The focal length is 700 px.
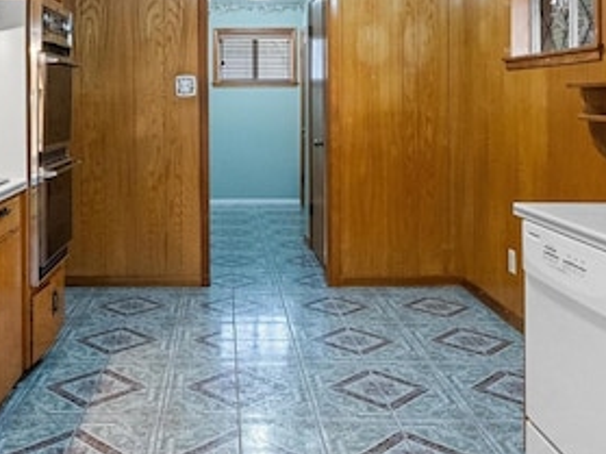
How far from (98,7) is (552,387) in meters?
3.39

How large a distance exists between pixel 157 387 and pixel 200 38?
225cm

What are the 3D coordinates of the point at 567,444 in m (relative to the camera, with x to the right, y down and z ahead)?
(0.72, 0.58, 2.19)

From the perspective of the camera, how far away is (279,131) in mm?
7731

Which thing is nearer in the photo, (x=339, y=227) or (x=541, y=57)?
(x=541, y=57)

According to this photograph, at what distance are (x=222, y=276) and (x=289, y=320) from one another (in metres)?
1.04

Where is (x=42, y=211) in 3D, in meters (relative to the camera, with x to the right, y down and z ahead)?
(-1.16, -0.07, 3.00)

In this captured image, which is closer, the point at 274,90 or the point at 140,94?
the point at 140,94

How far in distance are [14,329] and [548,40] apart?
9.80 ft

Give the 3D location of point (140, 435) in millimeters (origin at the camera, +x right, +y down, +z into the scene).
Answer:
(-614, 756, 2682)

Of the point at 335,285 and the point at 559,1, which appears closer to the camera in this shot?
the point at 559,1

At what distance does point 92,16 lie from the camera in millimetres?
4241

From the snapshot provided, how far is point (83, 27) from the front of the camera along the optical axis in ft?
14.0

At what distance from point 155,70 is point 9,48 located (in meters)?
1.66

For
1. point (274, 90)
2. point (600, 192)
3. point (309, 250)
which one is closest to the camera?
point (600, 192)

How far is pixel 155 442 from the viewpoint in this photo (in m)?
2.64

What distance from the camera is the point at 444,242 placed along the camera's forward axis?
481cm

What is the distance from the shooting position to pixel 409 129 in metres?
4.65

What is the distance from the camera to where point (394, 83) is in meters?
4.57

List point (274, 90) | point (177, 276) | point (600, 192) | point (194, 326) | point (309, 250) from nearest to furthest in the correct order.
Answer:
point (600, 192)
point (194, 326)
point (177, 276)
point (309, 250)
point (274, 90)

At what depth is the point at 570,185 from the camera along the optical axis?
11.0 feet

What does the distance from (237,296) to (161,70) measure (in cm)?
152

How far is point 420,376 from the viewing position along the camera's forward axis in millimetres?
3345
